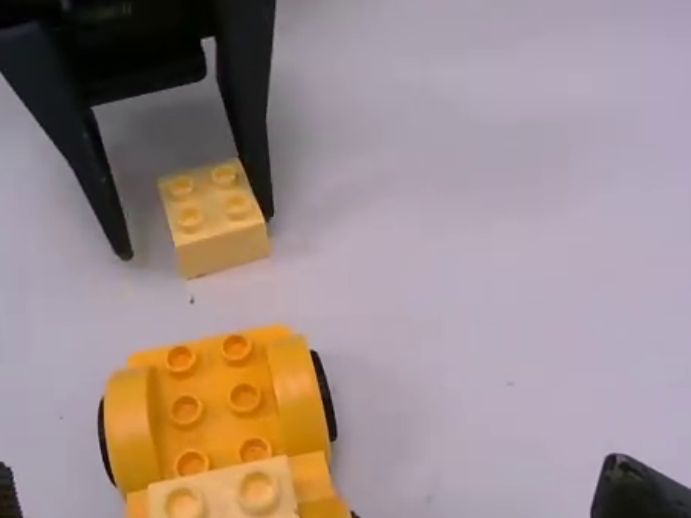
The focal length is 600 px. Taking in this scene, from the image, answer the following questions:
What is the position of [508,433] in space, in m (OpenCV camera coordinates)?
(0.047, 0.051, 0.178)

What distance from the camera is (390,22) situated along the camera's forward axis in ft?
1.06

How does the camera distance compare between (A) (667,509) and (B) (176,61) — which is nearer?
(A) (667,509)

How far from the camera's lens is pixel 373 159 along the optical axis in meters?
0.25

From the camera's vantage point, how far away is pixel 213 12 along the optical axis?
20.3 cm

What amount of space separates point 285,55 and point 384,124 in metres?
0.07

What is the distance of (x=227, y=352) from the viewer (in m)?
0.17

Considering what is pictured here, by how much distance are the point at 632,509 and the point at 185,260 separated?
0.519ft

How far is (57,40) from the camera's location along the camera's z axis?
0.19 meters

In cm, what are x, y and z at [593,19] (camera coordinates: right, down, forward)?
(12.8, -12.4, 32.2)

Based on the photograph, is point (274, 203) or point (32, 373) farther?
point (274, 203)

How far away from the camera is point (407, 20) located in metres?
0.32

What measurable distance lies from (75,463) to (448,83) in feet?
0.74

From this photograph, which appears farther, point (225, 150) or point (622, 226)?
point (225, 150)

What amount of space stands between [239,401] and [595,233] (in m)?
0.15

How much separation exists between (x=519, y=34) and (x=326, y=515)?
0.26 metres

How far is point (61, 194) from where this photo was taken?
24.0cm

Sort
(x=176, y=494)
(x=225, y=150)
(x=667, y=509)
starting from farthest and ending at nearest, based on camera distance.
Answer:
(x=225, y=150)
(x=176, y=494)
(x=667, y=509)

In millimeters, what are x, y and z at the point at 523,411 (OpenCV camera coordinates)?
(53, 46, 182)

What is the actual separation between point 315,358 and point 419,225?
0.08 meters

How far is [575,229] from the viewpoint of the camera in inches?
9.01

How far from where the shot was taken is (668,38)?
31.0 cm

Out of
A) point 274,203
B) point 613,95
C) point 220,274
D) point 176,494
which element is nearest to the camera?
point 176,494
